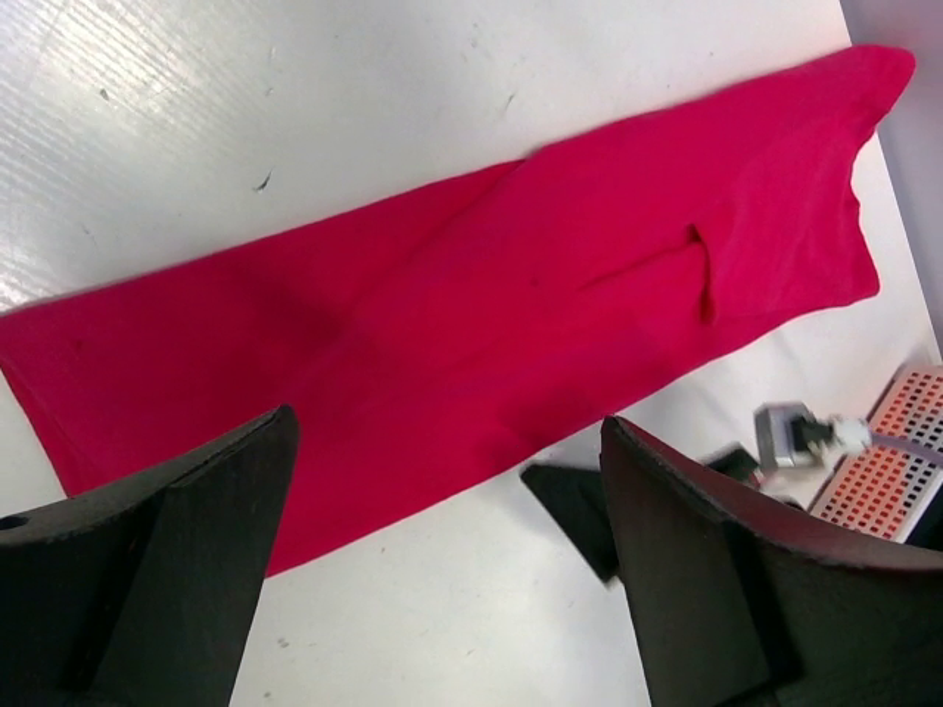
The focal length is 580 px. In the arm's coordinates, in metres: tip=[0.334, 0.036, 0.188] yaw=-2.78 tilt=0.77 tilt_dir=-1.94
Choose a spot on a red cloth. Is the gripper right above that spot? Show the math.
Red cloth: pixel (444, 327)
Where the gripper would land: (271, 295)
Offset right in the picture ≈ 0.099 m
Offset up in the picture ≈ -0.031 m
Picture right, in the arm's axes = (cos(yaw), sin(yaw)) = (cos(-2.78), sin(-2.78)) = (-0.935, -0.354)
Picture up, in the arm's axes = (-sin(yaw), cos(yaw)) = (0.354, -0.935)
Move = offset right × picture right + offset up × picture up = 0.099 × (-0.935, -0.354) + (-0.031) × (0.354, -0.935) = (-0.104, -0.006) m
New position = tip + move = (0.334, 0.036) + (-0.104, -0.006) = (0.230, 0.030) m
Distance to move = √((-0.104)² + (-0.006)²) = 0.104 m
Lined up (within 0.02 m)? 0.104 ≥ 0.02, so no
